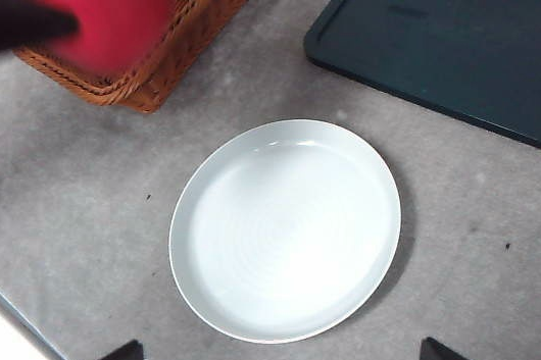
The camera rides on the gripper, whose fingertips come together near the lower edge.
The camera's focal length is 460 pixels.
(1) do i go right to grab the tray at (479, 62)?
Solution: Yes.
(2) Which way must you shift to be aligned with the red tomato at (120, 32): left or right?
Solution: left
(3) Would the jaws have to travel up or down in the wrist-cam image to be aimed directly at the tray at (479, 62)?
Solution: up
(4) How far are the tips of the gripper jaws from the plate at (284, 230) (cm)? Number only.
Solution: 24.8
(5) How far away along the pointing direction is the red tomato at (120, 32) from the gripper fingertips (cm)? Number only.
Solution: 15.9
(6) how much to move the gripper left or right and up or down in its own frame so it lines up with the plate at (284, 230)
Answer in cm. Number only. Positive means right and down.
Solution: 0.2, 5.2
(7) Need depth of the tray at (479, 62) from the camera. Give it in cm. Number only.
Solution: 36.9
